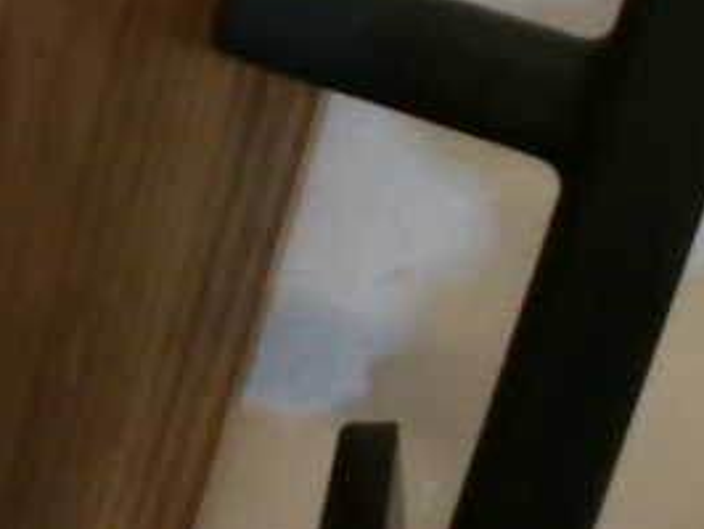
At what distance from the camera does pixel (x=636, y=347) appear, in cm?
15.1 cm
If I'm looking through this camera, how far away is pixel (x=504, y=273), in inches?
9.3 in
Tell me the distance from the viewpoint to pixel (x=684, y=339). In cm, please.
22.9 cm
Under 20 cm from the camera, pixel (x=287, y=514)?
no
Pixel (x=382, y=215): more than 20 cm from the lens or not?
yes
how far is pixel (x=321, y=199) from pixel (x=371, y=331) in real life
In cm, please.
2.1 cm
